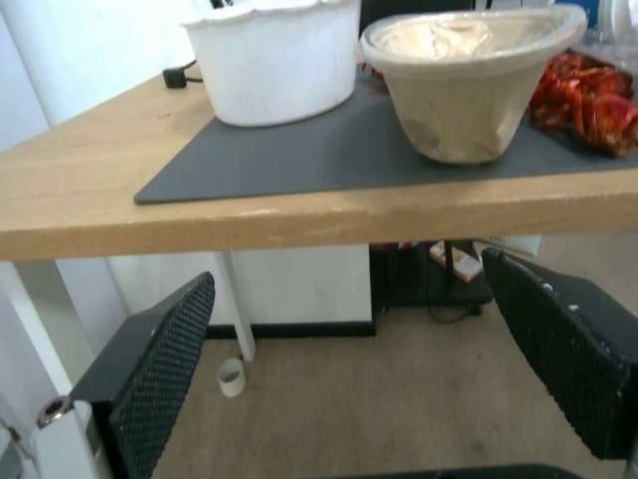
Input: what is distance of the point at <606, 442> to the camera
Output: 2.7 in.
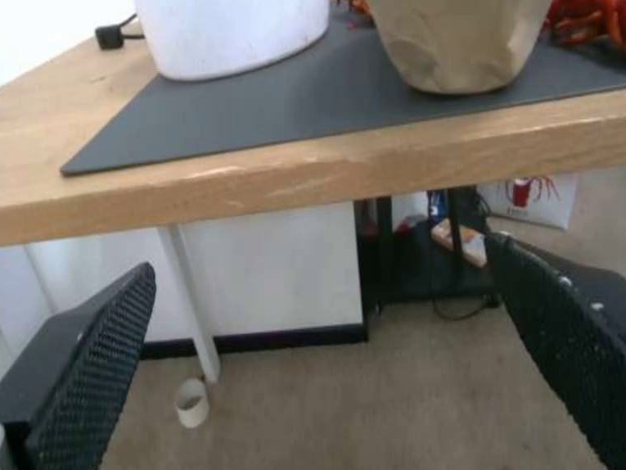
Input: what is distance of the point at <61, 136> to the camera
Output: 12.4 in.
